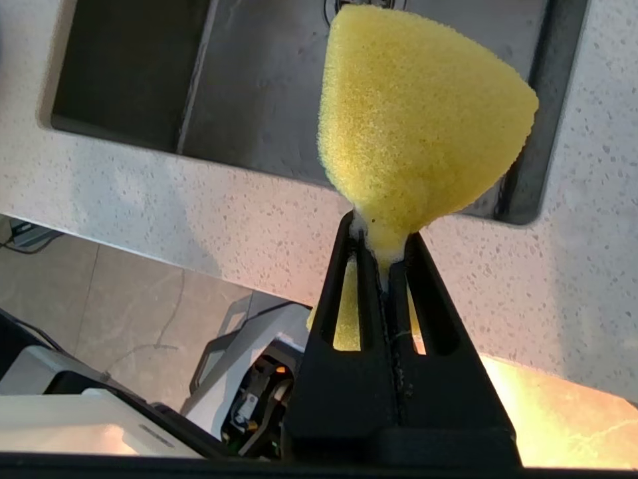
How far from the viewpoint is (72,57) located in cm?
49.2

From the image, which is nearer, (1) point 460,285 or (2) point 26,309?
(1) point 460,285

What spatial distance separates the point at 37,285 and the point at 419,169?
1.92m

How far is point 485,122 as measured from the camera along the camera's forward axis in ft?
0.35

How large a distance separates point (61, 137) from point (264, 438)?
2.626ft

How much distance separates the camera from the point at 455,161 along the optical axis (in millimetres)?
106

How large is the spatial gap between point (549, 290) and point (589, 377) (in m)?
0.07

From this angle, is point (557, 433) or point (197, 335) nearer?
point (557, 433)

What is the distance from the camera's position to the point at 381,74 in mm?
103

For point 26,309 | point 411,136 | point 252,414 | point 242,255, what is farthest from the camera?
point 26,309

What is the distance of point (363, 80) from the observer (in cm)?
10.3

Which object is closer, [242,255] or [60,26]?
[242,255]

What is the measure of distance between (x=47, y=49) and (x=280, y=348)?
787 mm

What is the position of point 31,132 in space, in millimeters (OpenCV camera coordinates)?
(-315, -117, 476)

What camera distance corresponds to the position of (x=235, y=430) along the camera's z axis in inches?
43.08

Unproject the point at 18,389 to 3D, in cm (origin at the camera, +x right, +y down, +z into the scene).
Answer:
(-31.3, 15.6, 45.3)

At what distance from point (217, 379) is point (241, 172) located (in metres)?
0.86

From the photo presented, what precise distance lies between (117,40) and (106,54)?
0.02 metres

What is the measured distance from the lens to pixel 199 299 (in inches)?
56.57

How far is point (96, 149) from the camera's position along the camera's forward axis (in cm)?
44.6

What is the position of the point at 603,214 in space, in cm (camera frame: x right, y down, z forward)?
(20.5, -1.8, 30.1)

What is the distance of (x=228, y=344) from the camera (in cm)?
114.4

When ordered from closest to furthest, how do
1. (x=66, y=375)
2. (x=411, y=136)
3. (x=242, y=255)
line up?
(x=411, y=136), (x=242, y=255), (x=66, y=375)
